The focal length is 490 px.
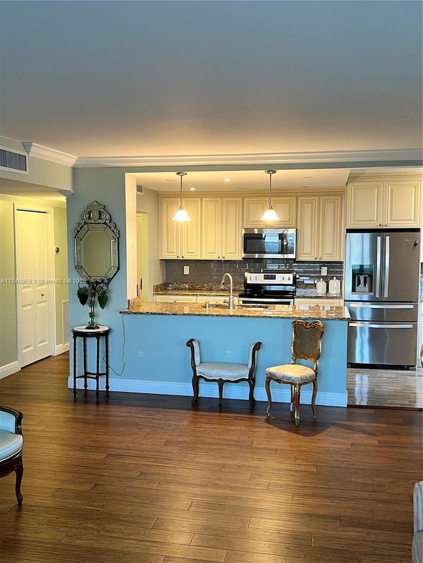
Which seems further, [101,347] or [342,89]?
[101,347]

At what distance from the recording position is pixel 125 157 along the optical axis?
5.17m

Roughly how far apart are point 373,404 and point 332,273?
8.73ft

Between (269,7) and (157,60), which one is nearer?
(269,7)

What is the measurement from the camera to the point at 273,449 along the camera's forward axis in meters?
3.86

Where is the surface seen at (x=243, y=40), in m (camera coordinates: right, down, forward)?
(0.14, -1.07, 2.15)

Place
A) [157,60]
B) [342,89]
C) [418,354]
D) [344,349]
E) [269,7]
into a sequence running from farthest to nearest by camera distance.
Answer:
1. [418,354]
2. [344,349]
3. [342,89]
4. [157,60]
5. [269,7]

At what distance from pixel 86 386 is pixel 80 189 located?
7.18 feet

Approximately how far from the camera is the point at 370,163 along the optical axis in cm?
485

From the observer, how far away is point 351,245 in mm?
6449

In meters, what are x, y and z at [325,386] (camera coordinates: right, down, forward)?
(1.17, 1.07, 4.98)

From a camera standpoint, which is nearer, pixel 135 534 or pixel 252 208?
pixel 135 534

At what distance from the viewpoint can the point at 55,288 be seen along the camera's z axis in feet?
23.7

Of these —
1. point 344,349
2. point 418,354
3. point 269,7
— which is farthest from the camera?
point 418,354

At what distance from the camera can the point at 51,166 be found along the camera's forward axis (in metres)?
4.96

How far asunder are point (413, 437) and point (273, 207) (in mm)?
3851

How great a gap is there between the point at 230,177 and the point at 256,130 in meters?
1.65

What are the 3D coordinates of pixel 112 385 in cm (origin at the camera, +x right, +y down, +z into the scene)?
(-111, 117, 548)

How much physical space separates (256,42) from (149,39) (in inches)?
18.7

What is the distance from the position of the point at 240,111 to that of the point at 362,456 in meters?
2.72

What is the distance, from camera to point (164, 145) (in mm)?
4516

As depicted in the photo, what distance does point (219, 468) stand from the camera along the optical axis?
3535mm

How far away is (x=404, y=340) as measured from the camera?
21.1 feet
